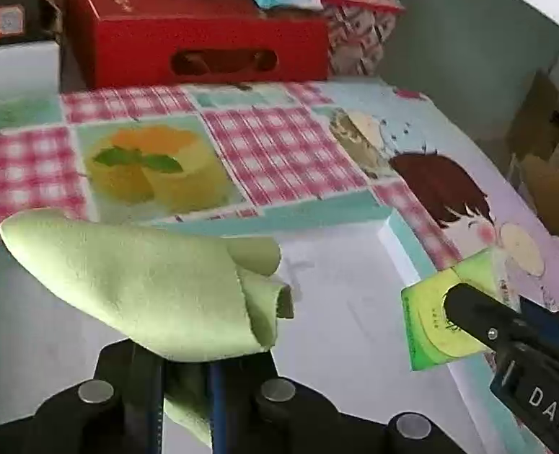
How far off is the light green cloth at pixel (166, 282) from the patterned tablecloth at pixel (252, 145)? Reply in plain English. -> Straight-line distance, the patterned tablecloth at pixel (252, 145) to the light green cloth at pixel (166, 282): 31.3 centimetres.
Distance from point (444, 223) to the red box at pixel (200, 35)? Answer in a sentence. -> In the real scene, the red box at pixel (200, 35) and point (444, 223) are separated by 34.5 centimetres, point to point.
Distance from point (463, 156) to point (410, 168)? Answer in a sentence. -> Measured point to point, point (410, 168) and point (463, 156) are 9.5 centimetres apart.
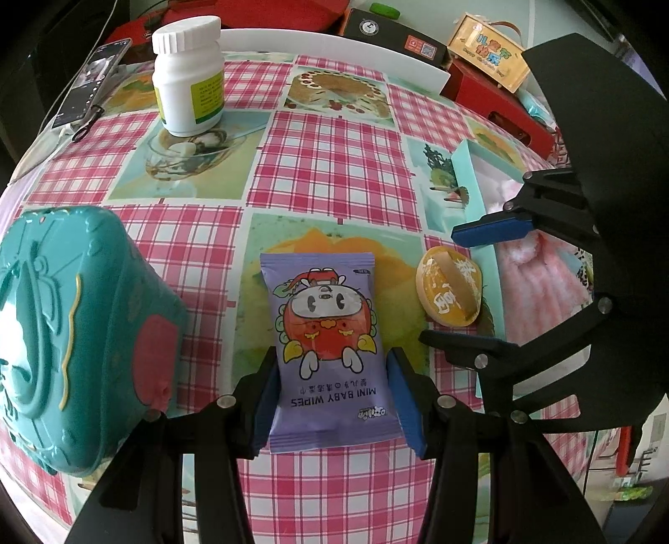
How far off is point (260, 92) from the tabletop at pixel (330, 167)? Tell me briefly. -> Straight-line distance, the tabletop at pixel (330, 167) to point (260, 92): 13.4 centimetres.
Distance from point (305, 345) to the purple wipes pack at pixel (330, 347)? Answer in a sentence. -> In the real scene, the purple wipes pack at pixel (330, 347) and point (305, 345) are separated by 1.1 centimetres, point to point.
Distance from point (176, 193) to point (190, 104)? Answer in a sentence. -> Measured point to point, point (190, 104) and point (176, 193) are 7.4 centimetres apart.
